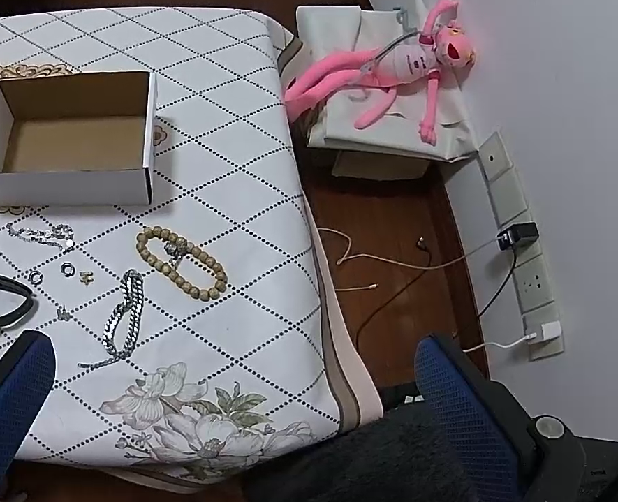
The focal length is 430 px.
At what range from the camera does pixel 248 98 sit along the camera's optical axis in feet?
1.604

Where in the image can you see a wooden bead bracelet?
(181, 261)

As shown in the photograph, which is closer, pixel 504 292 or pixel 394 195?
pixel 504 292

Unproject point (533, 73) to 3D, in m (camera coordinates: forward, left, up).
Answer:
(0.655, -0.421, 0.301)

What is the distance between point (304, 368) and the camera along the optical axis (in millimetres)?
394

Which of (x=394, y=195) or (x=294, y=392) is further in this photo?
(x=394, y=195)

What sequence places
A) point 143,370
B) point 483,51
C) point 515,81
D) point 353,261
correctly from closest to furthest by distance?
point 143,370
point 515,81
point 483,51
point 353,261

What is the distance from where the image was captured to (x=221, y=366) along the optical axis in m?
0.376

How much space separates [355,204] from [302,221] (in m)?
0.560

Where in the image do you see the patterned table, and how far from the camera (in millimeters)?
(239, 170), 451 millimeters

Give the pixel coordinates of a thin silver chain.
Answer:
(43, 234)

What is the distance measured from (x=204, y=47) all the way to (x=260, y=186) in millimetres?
220

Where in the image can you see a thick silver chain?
[123, 320]

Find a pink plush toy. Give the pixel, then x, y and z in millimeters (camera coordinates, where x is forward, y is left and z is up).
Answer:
(399,65), at (859, -208, 391)

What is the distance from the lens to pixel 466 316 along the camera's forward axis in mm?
930

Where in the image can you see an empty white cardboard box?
(71, 139)

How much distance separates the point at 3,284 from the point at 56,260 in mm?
59

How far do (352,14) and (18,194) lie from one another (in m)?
0.886

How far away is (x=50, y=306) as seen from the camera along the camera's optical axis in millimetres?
347

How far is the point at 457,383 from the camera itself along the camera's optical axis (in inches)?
3.75

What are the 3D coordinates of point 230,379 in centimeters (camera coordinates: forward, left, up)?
(37.5, 6.8, -11.7)

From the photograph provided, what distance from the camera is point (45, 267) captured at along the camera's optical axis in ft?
1.173

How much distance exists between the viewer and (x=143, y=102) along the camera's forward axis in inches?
16.66
